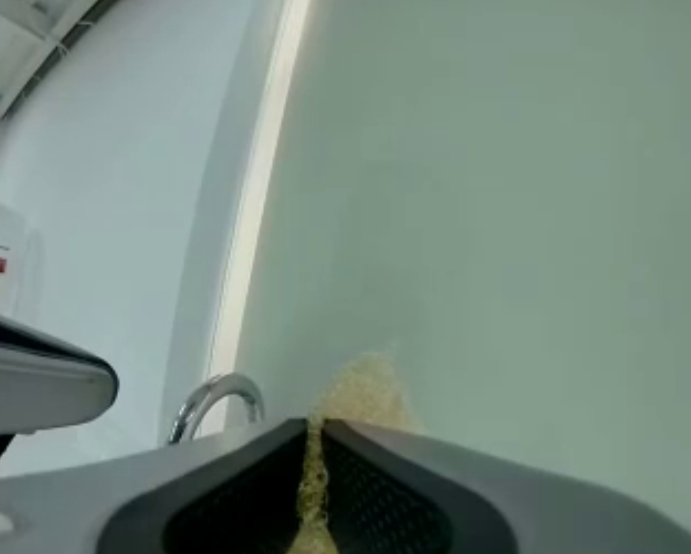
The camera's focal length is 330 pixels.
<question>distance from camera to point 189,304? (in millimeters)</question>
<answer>580 mm</answer>
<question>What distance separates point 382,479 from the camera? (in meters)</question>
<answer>0.080 m</answer>
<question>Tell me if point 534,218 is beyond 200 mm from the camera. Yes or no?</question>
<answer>yes</answer>
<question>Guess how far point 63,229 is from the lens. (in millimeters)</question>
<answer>875 mm</answer>
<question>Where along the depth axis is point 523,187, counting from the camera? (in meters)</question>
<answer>0.498 m</answer>
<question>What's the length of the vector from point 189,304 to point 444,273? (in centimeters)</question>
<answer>45.3 cm</answer>
